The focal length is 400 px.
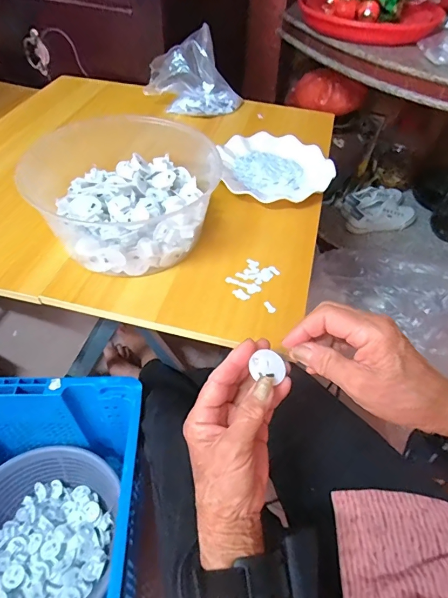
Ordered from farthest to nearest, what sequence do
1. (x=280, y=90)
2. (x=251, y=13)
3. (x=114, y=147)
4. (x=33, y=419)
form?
(x=280, y=90) > (x=251, y=13) > (x=33, y=419) > (x=114, y=147)

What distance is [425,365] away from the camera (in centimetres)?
29.5

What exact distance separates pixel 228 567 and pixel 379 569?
19.0 centimetres

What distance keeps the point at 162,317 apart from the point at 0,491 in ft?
1.962

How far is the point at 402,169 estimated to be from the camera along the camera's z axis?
4.860 feet

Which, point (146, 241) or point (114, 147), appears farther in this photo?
point (114, 147)

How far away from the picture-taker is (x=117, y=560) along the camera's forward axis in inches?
19.40

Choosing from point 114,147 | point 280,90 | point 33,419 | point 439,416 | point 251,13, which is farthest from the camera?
point 280,90

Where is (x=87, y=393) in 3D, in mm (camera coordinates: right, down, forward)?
(-225, 155, 657)

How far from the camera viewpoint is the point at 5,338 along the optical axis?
1.067 m

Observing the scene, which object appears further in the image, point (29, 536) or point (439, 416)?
point (29, 536)

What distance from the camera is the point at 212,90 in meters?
0.765

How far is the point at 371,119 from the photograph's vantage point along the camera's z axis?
142.5 centimetres

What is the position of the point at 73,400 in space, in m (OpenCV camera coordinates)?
(-0.252, 0.169, 0.668)

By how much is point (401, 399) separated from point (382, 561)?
22.0 centimetres

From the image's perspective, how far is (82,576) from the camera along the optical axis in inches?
27.64

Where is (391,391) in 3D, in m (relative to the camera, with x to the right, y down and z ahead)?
(0.122, 0.068, 0.292)

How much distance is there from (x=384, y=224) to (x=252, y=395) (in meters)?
1.149

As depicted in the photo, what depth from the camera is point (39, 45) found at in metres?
0.906

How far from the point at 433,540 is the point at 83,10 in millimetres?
1065

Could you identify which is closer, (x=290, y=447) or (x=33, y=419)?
(x=290, y=447)

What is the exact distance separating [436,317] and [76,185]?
2.651 ft

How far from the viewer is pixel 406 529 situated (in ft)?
1.357
